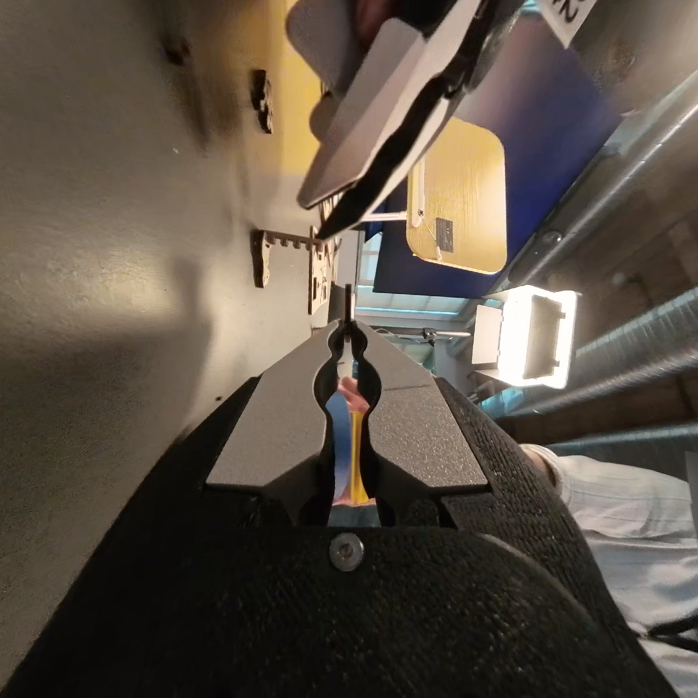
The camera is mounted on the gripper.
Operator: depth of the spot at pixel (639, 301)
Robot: About 275.9 cm
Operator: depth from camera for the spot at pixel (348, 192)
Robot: About 14.6 cm
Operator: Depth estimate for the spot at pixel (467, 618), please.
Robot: About 4.3 cm
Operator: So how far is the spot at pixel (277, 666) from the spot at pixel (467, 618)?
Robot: About 2.7 cm
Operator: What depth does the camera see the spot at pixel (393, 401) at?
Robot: About 8.7 cm
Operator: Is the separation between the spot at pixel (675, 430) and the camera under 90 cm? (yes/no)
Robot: No
